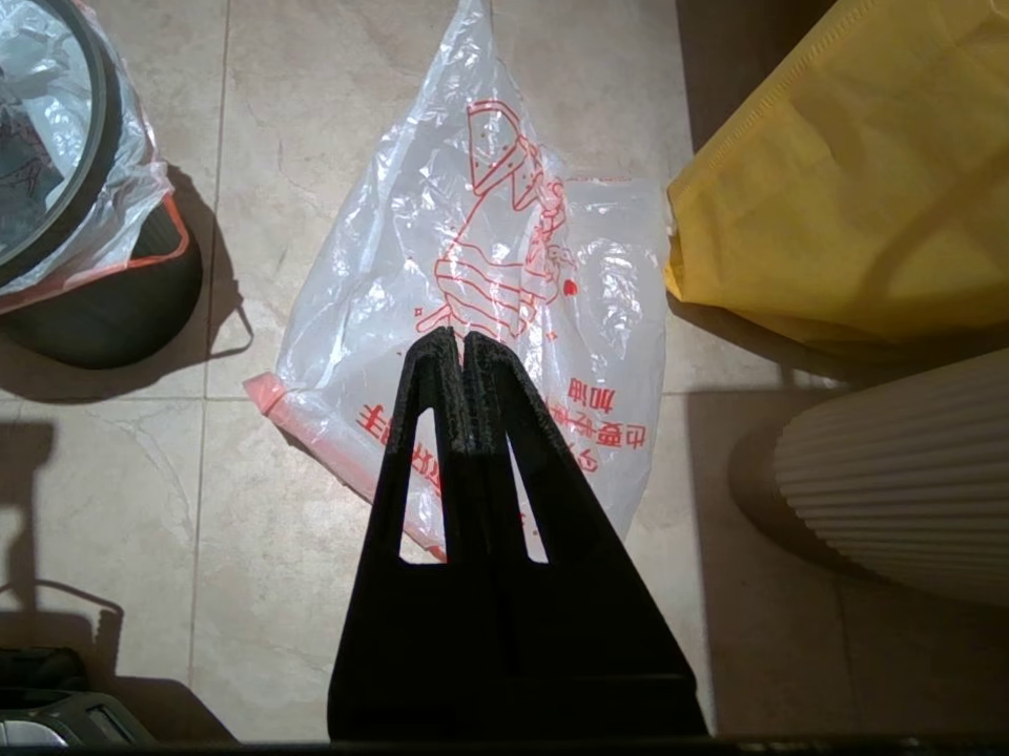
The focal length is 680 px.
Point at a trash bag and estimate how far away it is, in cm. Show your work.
Position in the image: (500, 248)
Endpoints: (342, 205), (661, 378)
Size in pixels = √((661 - 342)² + (378 - 205)²) = 363 px
True size ≈ 32.7 cm
Distance from the camera = focal length × true size / size in pixels = 680 × 32.7 / 363 = 61.3 cm
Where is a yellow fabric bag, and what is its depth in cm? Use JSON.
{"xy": [873, 195], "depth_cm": 46.8}
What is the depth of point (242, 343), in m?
0.690
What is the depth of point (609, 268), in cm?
59.5
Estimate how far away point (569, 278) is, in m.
0.590
